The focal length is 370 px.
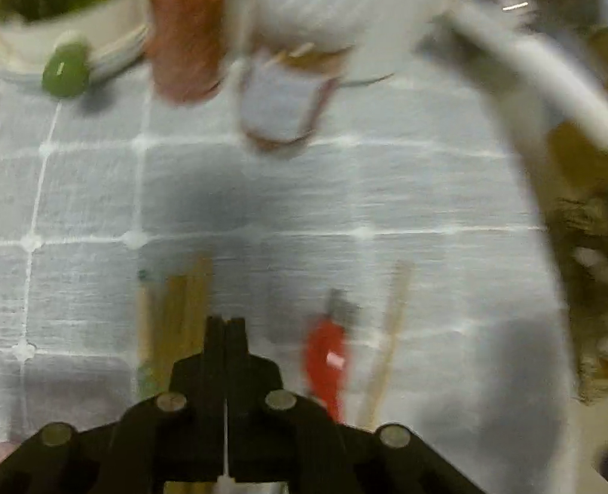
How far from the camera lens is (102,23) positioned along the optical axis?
0.596ft

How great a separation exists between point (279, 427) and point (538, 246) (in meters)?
0.304

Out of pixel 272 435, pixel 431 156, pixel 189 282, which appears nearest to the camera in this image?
pixel 272 435

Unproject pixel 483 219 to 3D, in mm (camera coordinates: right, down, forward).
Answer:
(148, -20, 275)

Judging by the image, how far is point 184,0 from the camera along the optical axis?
16.3cm

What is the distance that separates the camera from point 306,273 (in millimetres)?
227

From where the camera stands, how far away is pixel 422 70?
1.045 feet

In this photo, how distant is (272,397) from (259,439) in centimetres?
1.1

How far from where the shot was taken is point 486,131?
31.1 cm

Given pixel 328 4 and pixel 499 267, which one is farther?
pixel 499 267

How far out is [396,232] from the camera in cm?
25.2

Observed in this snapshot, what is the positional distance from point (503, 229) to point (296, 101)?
201 millimetres

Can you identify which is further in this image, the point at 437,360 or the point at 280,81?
the point at 437,360

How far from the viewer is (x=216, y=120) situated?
0.248 metres

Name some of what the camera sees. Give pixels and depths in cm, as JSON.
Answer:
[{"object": "wooden sticks", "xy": [180, 303], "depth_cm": 20.1}, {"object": "jars", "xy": [187, 28], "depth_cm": 18.3}]

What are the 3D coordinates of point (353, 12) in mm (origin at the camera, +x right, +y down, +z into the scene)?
(31, -116, 158)

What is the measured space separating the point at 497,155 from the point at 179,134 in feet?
0.915

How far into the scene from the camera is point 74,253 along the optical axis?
0.193 metres
